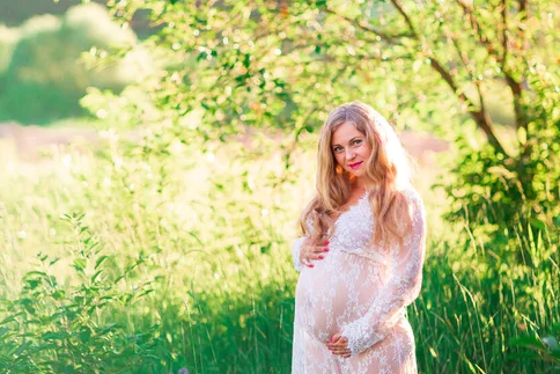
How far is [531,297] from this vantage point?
13.7 ft

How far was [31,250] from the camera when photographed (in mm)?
7066

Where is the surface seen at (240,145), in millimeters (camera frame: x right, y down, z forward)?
(-247, -258, 5254)

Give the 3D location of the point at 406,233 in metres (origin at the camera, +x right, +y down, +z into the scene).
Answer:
(0.40, 0.15, 2.72)

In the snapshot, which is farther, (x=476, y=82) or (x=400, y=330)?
(x=476, y=82)

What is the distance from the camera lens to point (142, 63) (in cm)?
534

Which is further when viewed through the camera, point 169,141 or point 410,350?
point 169,141

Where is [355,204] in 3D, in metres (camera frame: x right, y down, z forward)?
(0.26, 0.06, 2.91)

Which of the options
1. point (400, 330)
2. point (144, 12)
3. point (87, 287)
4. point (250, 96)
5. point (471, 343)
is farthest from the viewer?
point (144, 12)

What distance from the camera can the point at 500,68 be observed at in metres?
5.26

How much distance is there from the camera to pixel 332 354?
9.24ft

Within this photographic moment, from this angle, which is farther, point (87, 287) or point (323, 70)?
point (323, 70)

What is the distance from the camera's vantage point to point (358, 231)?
281 cm

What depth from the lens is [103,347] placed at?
3376 mm

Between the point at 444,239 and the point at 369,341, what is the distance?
2765mm

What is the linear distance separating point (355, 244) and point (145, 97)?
2.88 metres

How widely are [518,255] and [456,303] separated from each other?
1101 mm

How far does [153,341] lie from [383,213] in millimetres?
1511

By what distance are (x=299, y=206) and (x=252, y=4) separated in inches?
66.4

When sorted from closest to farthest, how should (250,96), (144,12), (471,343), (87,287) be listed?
(87,287) < (471,343) < (250,96) < (144,12)

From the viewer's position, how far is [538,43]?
18.6ft

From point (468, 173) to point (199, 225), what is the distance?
6.47 ft

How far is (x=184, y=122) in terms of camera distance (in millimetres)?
5265
